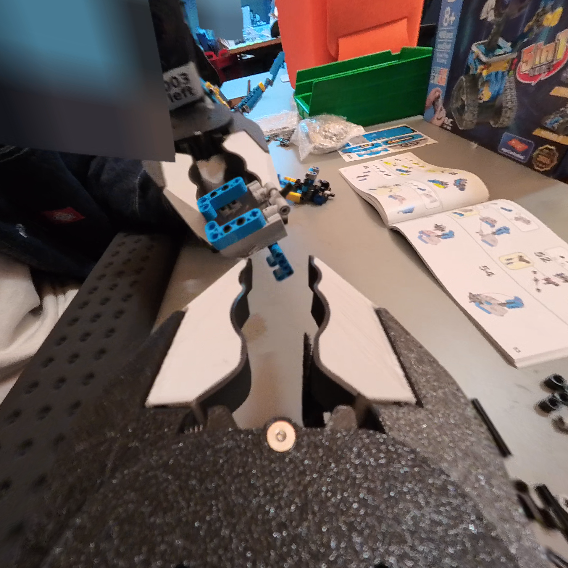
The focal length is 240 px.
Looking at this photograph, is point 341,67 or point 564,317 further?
point 341,67

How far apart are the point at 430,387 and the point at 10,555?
0.225m

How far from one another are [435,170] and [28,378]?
1.683 feet

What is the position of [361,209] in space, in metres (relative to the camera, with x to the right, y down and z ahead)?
(0.107, -0.103, 0.328)

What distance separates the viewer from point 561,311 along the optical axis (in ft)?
0.608

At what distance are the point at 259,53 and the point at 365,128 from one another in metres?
2.809

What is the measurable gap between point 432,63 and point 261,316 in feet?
1.920

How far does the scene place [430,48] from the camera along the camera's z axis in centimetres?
51.9

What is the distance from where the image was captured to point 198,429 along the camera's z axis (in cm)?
6.7

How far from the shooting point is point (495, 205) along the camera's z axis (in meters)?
0.265

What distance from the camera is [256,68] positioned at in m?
2.556

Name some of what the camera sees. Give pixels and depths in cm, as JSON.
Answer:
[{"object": "blue beam", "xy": [279, 261], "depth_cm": 16.2}, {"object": "instruction booklet", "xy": [461, 245], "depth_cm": 23.9}]

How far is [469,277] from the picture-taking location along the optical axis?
0.718 ft

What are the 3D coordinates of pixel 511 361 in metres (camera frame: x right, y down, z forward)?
(0.160, 0.055, 0.168)

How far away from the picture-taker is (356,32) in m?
0.589

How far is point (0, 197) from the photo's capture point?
0.821ft

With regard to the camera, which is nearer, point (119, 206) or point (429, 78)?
point (119, 206)

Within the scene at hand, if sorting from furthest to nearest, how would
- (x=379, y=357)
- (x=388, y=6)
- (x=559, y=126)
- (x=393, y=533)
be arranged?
(x=388, y=6), (x=559, y=126), (x=379, y=357), (x=393, y=533)
